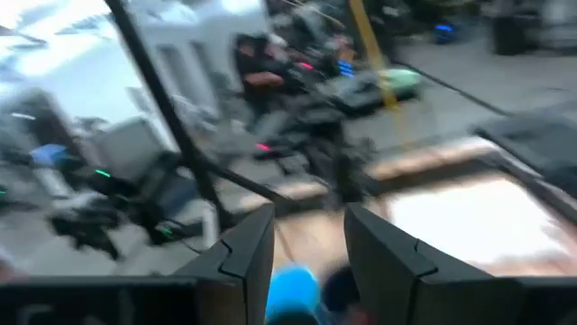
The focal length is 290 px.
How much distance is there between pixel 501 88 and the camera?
2.991 m

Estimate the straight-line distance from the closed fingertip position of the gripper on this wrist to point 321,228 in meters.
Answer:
0.628

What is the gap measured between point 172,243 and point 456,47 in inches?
217.44

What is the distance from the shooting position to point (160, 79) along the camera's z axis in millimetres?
639

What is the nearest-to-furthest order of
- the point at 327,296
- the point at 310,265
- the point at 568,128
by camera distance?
the point at 327,296 < the point at 310,265 < the point at 568,128

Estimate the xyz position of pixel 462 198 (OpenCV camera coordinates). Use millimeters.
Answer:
(384, 73, 629)

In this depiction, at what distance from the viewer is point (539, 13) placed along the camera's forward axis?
349.2 cm

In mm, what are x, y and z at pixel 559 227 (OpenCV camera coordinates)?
(465, 106, 492)

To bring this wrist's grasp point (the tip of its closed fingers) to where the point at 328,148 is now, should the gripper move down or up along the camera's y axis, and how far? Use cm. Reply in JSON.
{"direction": "up", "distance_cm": 5.0}

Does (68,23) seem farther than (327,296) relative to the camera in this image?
Yes

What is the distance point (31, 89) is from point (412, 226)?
4452mm

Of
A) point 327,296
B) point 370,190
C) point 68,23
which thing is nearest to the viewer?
point 327,296

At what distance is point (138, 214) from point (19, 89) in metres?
3.816

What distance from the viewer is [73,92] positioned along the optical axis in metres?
3.596

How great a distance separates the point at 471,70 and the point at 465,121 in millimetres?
1704

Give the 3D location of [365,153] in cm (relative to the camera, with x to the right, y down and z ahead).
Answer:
(15.9, -2.3, 58.7)

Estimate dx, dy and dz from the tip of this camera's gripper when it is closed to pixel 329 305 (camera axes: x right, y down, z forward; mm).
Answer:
(49, 176, 292)

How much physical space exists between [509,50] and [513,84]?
1171 mm

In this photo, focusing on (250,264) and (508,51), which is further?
(508,51)

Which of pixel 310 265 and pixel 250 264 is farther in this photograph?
pixel 310 265

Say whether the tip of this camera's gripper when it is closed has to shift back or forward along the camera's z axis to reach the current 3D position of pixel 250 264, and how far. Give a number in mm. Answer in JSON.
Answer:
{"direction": "back", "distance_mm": 46}

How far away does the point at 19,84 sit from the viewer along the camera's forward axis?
3.375 metres

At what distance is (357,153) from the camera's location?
1.897 ft

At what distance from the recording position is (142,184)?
874mm

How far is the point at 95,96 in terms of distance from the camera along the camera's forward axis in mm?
3706

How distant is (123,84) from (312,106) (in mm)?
4040

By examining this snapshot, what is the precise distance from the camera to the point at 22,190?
9.335ft
